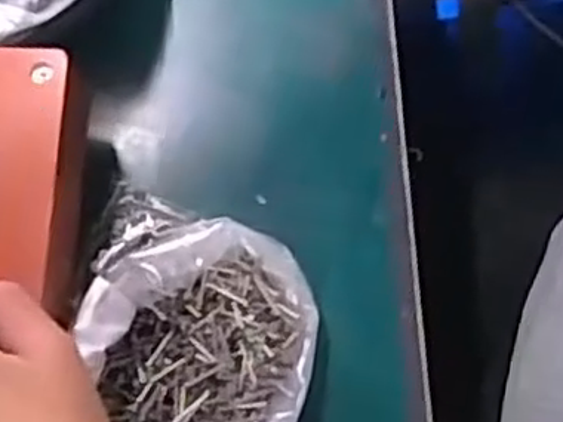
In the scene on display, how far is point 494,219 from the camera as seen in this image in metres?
0.666

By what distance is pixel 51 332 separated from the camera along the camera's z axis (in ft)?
1.079

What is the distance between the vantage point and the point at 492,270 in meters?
0.659

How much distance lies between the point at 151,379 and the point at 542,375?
16.7 centimetres

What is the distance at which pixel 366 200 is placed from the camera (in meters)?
0.433

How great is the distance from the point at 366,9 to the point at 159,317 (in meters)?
0.177

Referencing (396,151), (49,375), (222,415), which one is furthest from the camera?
(396,151)

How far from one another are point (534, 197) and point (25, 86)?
0.412 m

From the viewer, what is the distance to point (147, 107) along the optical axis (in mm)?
459

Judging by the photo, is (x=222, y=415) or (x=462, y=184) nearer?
(x=222, y=415)

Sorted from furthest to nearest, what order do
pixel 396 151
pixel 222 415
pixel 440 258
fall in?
pixel 440 258, pixel 396 151, pixel 222 415

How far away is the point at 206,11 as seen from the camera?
1.555ft

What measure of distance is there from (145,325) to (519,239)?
34.3 centimetres

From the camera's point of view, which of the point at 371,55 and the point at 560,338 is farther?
the point at 371,55

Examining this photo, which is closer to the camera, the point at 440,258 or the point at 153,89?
the point at 153,89

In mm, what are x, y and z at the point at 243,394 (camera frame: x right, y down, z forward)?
(-15, 75, 393)

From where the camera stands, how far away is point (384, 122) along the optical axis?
440 mm

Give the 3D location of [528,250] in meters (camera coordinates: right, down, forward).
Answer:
(0.170, 0.028, 0.660)

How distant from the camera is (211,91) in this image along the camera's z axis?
0.461 m

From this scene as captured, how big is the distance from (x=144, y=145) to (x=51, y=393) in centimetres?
16.4

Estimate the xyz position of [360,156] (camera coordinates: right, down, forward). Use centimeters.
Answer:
(3.6, -2.5, 44.0)

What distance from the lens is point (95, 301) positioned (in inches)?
15.01

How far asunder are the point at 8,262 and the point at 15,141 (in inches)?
1.88
